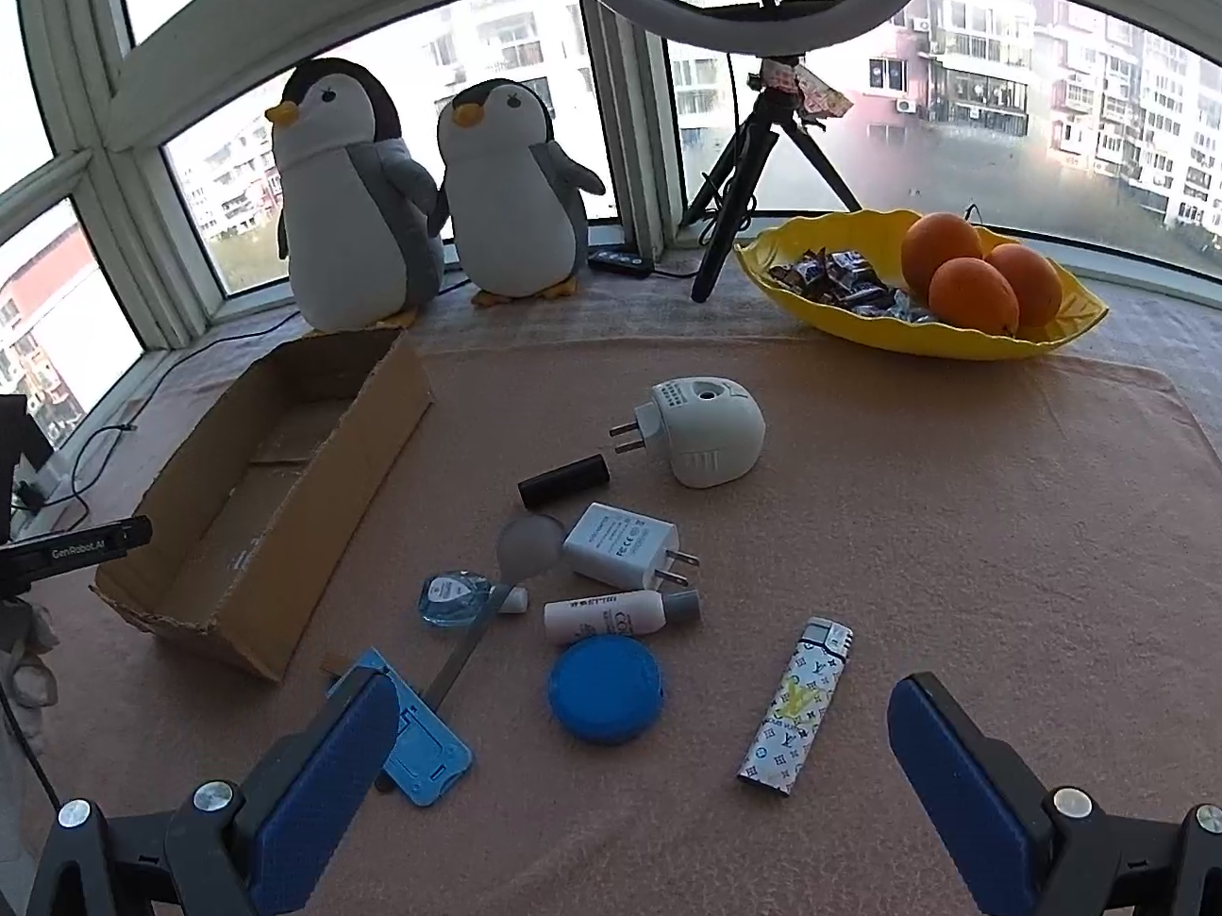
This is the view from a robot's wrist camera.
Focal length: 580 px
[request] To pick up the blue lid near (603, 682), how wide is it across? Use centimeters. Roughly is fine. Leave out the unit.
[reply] 5
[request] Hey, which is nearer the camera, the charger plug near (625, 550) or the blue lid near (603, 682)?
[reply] blue lid
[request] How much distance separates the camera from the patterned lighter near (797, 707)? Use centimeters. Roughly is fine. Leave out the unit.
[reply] 23
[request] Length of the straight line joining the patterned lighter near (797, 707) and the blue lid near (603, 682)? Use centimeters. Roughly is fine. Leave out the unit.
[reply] 8
